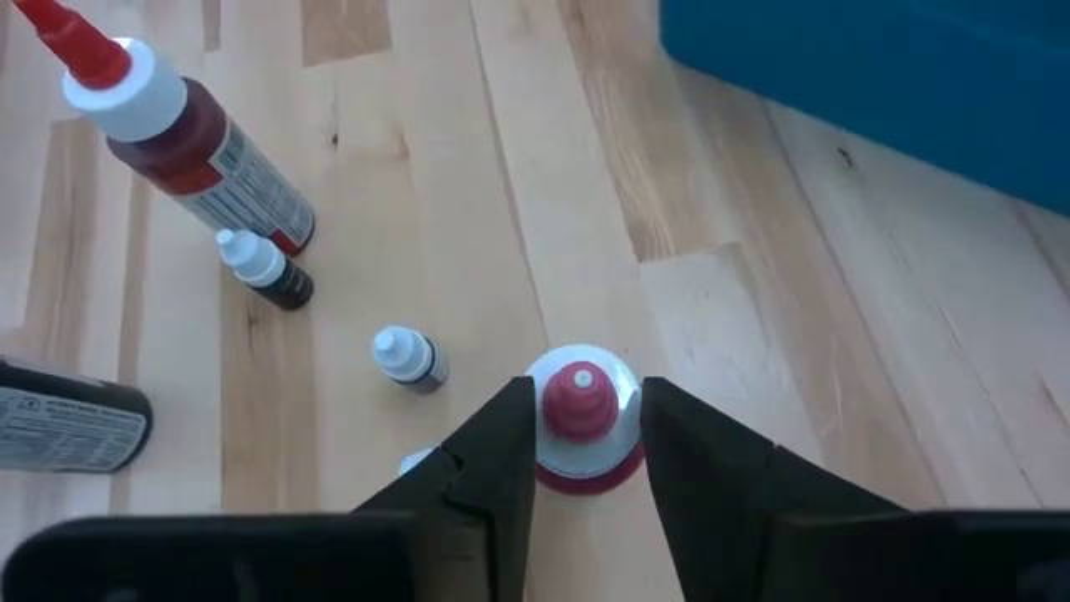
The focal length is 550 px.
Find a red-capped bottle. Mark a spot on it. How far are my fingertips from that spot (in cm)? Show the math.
Where the fingertips would meet: at (589, 397), depth ≈ 10.9 cm
Red-capped bottle: at (169, 127), depth ≈ 16.2 cm
Ahead = object depth - fingertip depth = 16.2 - 10.9 = 5.3 cm
Right of the fingertips ≈ -12.1 cm
Down from the fingertips ≈ -7.2 cm
Straight-line distance = √(ahead² + right² + down²) = √(5.3² + (-12.1)² + (-7.2)²) = 15.0 cm
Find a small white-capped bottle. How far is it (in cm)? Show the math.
Position in the image: (410, 360)
Opposite edges: (398, 382), (422, 333)
Apparent size = √((422 - 398)² + (382 - 333)²) = 55 px
Real size ≈ 1.8 cm
Depth = focal length × real size / apparent size = 550 × 1.8 / 55 = 18.0 cm
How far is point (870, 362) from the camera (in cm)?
20.5
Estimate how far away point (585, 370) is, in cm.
11.0
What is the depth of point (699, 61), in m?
0.251
